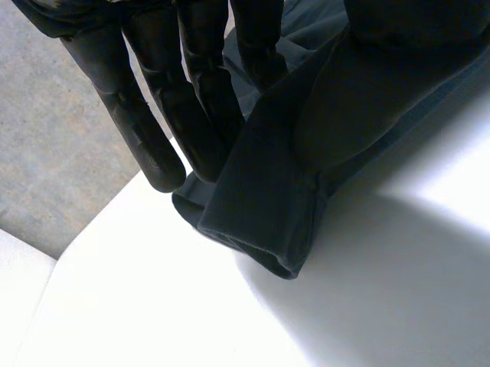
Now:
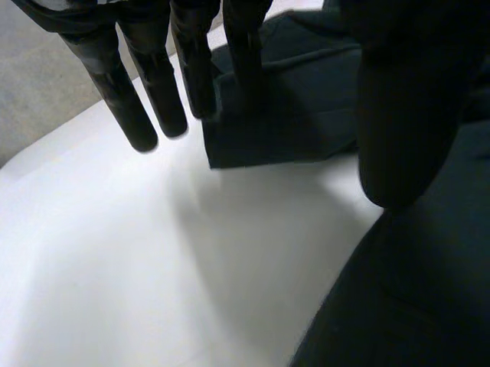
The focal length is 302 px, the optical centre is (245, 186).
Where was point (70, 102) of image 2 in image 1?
[104, 190]
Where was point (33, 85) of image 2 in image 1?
[74, 184]
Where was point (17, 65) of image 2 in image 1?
[61, 172]
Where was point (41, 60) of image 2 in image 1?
[78, 163]
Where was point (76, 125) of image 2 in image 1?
[111, 208]
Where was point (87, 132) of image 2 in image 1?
[121, 209]
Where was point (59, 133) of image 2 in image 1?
[99, 218]
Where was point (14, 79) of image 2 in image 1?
[60, 183]
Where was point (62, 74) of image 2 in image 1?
[95, 170]
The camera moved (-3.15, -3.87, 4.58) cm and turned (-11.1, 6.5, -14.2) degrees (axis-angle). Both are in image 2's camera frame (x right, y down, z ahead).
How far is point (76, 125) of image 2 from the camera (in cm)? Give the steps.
Match in image 1: (111, 208)
Lens distortion: small
With the camera's turn undone = (111, 208) rotated by (11.1, -6.5, 14.2) degrees = (71, 109)
Parallax in y = 109 - 125 = -16 px
Pixels from centre = 109 - 186 = -77 px
Depth = (focal length · move down - pixels from centre · move ahead) / parallax = (302 · (-3.87) - (-77) · 4.58) / (-16) = (-1168.74 - (-352.66)) / (-16) = -816.08 / (-16) = 51.0 cm
